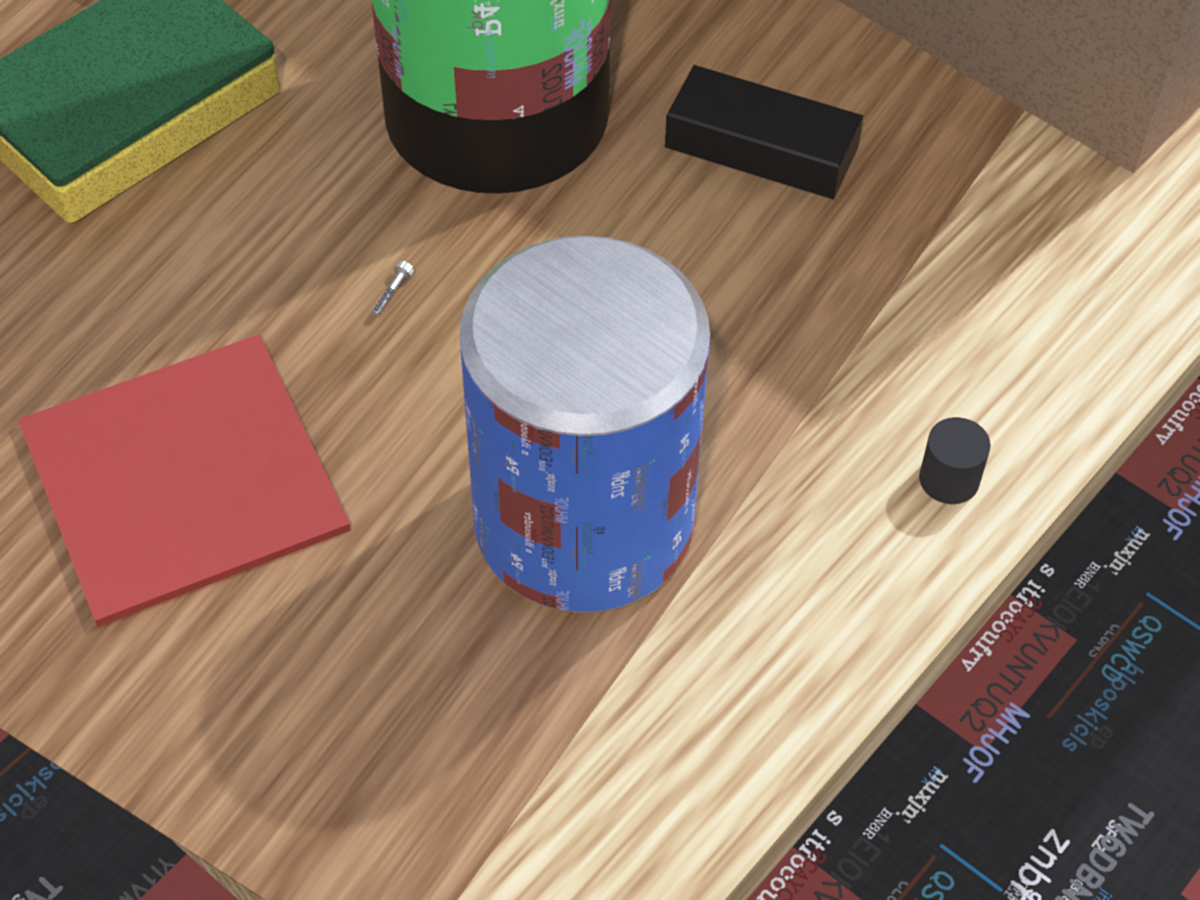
What is the depth value of the tile at <181, 478>, in cm? Return JSON. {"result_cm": 69.7}
What is the depth value of the spot at <1069, 308>, in cm? Return JSON. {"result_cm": 74.9}
What is the depth value of the cap at <954, 460>, in cm? Return JSON. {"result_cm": 68.3}
What is the depth value of the spot at <446, 352>, in cm? Return JSON. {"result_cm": 73.4}
What is the depth value of the block at <763, 131>, in cm? Return JSON. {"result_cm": 77.0}
